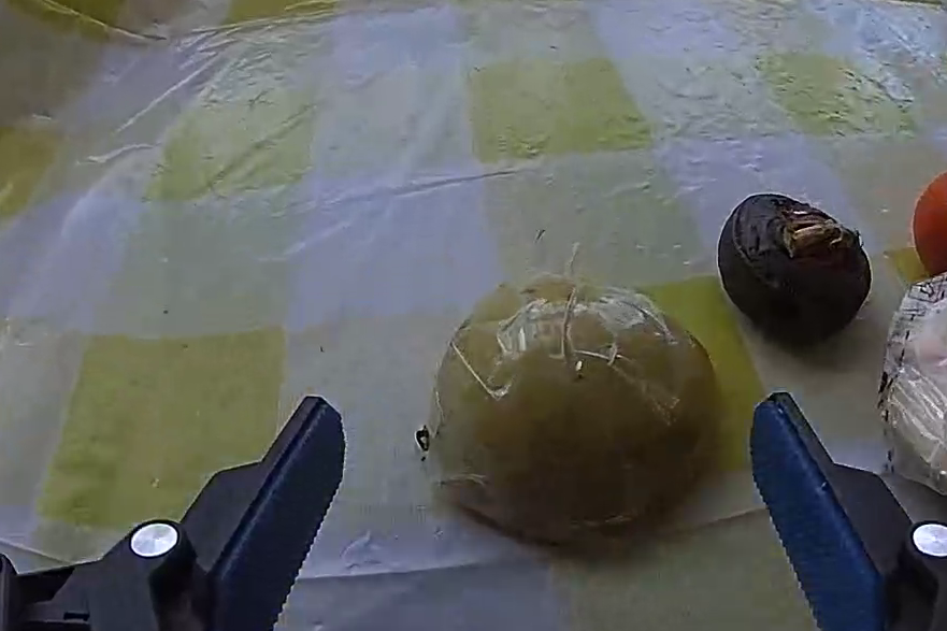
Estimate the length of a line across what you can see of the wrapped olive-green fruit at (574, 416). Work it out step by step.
Physical span: about 5.4 cm
Edges: (549, 545), (601, 285)
Span in the image = sqrt((601 - 549)^2 + (545 - 285)^2) = 265 px
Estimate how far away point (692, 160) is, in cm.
20.8
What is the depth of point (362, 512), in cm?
12.5
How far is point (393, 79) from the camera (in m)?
0.238
